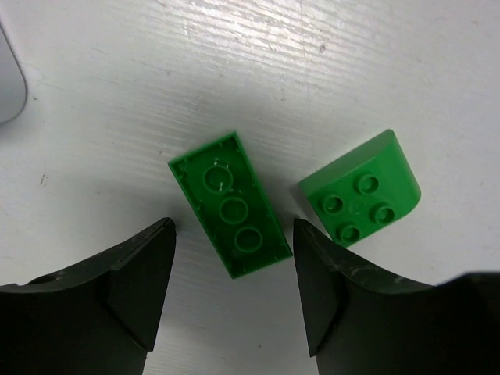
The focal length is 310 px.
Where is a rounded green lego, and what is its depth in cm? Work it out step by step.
Location: (359, 199)
Edge pixels: (319, 218), (409, 164)
Span in pixels = sqrt((409 - 319)^2 + (218 - 164)^2) = 105 px
Real span ≈ 4.5 cm
Depth = focal length * real span / span in pixels = 310 * 4.5 / 105 = 13.3 cm
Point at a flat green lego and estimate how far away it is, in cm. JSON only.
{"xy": [230, 206], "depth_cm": 13.6}
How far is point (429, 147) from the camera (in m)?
0.14
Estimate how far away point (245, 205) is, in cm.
13.3
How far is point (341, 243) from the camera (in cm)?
13.3
